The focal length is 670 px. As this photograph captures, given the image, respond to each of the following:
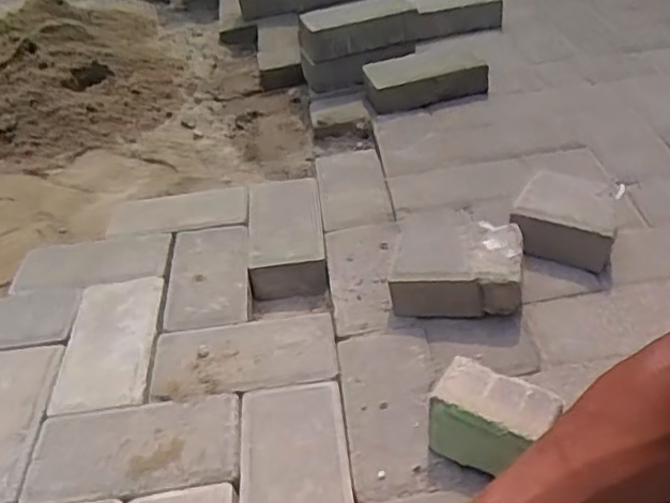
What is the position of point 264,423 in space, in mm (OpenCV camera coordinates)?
(-70, 171, 663)

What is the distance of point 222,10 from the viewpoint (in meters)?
1.576

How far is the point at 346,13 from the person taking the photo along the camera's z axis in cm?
116.3

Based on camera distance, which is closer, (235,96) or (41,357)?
(41,357)

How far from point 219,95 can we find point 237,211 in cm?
51.8

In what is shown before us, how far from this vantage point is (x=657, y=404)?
0.388 metres

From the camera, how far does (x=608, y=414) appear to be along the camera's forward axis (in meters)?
0.399

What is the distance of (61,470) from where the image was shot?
2.094ft

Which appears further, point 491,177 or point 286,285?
point 491,177

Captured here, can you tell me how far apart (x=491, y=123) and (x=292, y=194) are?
13.84 inches

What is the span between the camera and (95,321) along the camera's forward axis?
0.792 meters

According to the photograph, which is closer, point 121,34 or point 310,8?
point 310,8

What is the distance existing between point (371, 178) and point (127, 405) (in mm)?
477

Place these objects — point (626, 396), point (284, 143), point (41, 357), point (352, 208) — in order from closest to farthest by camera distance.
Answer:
1. point (626, 396)
2. point (41, 357)
3. point (352, 208)
4. point (284, 143)

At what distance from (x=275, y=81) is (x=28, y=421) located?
937mm

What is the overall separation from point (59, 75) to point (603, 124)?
1.028 meters

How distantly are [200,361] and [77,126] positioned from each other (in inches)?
28.00

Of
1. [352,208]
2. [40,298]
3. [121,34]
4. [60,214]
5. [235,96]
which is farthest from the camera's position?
[121,34]

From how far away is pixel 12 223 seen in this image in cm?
106.1

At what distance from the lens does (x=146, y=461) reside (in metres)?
0.638

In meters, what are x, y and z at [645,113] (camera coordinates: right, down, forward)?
(0.488, -0.216, 1.044)

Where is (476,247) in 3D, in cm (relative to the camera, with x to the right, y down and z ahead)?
(15.7, -0.4, 73.4)

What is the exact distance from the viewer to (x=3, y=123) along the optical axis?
1.257 m
